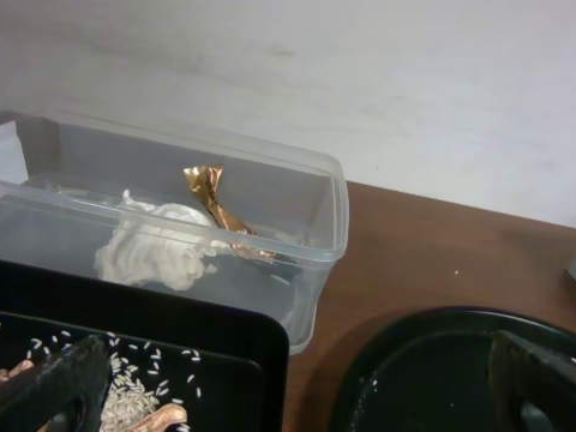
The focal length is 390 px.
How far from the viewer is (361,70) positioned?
0.555m

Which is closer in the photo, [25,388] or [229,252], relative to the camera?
[25,388]

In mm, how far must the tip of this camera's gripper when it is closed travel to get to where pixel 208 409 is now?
195

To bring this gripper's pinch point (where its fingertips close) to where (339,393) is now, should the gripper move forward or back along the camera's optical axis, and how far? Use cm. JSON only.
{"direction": "forward", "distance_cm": 17.7}

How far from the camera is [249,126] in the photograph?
23.84 inches

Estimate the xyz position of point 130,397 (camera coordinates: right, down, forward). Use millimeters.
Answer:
(-102, 117, 254)

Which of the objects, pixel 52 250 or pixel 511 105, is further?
pixel 511 105

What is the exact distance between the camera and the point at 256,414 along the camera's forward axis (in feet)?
0.853

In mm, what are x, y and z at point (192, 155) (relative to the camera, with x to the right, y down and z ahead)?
(-104, -66, 430)

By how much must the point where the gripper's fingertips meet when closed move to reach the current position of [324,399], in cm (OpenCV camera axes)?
(2.4, 10.0, 18.9)

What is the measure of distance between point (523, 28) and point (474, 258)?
32.2 cm

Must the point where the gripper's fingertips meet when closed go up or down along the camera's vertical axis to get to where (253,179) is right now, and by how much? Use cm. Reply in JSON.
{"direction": "up", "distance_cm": 7.5}

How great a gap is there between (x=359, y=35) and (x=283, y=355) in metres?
0.447

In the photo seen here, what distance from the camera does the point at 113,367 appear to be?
271 millimetres

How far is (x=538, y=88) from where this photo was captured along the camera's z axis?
1.815 ft

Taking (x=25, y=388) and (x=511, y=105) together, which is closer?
(x=25, y=388)

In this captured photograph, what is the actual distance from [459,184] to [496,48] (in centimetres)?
21.0

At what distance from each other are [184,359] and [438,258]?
0.338m

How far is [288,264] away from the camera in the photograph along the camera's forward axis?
0.849 ft

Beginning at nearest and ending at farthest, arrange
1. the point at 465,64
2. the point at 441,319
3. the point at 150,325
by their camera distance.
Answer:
the point at 150,325 → the point at 441,319 → the point at 465,64

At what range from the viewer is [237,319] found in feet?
0.922

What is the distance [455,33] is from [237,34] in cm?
30.1

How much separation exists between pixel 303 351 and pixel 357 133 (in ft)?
1.254

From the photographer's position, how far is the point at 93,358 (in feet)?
0.293

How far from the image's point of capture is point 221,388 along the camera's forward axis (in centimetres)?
27.2

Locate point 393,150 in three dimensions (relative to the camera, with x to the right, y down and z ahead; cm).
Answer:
(16.7, -10.4, 61.3)

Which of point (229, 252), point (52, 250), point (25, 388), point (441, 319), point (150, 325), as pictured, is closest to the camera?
point (25, 388)
